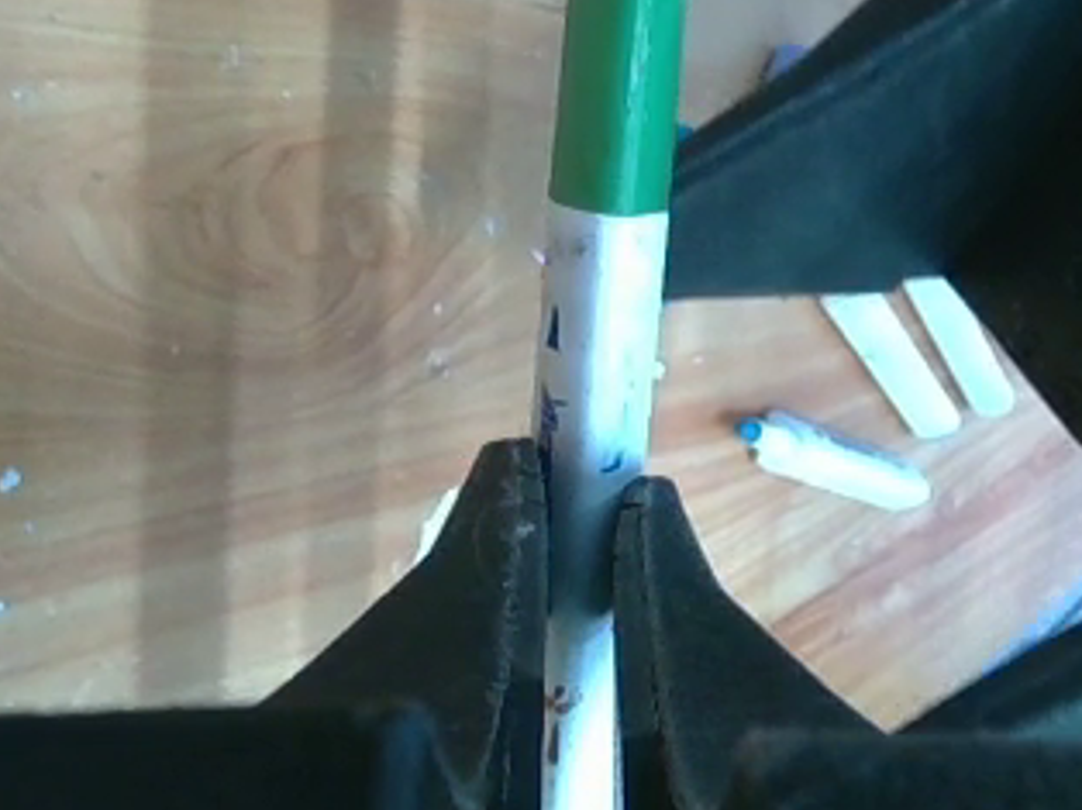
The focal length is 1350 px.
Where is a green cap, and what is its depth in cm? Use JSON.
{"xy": [611, 115], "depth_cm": 13.4}
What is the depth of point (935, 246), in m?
0.206
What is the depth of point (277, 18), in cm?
16.5
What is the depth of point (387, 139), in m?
0.185
